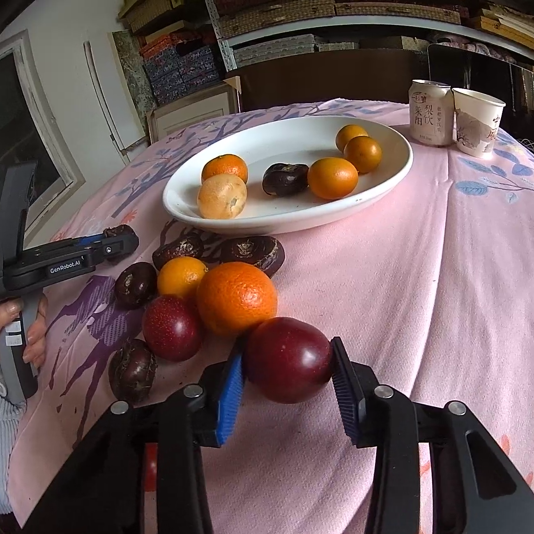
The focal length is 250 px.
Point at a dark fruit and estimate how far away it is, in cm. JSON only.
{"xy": [286, 358], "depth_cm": 9.4}
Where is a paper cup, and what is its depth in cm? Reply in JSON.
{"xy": [478, 139], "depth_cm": 21.1}
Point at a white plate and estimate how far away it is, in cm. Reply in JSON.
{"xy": [302, 139], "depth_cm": 30.2}
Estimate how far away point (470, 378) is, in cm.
9.7
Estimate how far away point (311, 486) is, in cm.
8.5
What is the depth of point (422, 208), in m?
0.185
